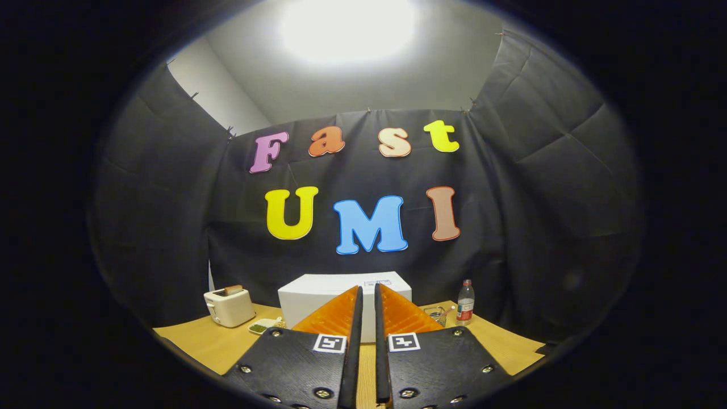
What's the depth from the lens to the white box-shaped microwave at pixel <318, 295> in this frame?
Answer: 0.464 m
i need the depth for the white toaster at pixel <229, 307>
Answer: 0.459 m
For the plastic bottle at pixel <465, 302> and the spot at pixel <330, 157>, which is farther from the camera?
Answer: The spot at pixel <330, 157>
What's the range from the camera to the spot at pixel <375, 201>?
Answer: 0.918 m
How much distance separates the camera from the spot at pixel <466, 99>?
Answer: 1.789 m
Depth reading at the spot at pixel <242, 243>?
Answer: 0.859 m
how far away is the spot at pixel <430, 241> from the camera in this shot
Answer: 0.842 m
